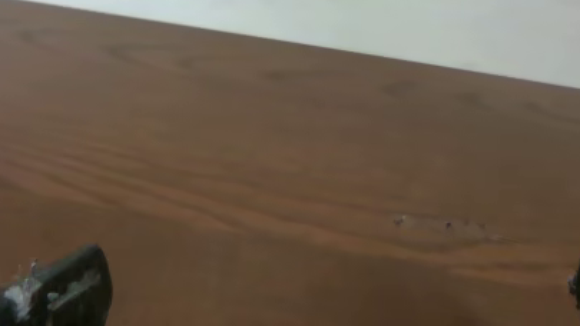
camera depth of the point at column 287, row 319:
28.4 cm
greater camera distance (the point at column 115, row 139, the point at column 139, row 2):
The point at column 139, row 2
Euclidean distance the point at column 139, row 2 to the point at column 533, row 63:
52.8 cm
direct distance the point at column 540, row 165–the point at column 287, row 319:
28.9 cm
the point at column 172, row 47 depth from viewpoint:
57.8 cm
depth separation the point at column 400, row 147 to the point at column 533, row 63:
12.7 cm
the point at column 540, row 165 depth (from camera):
42.1 cm
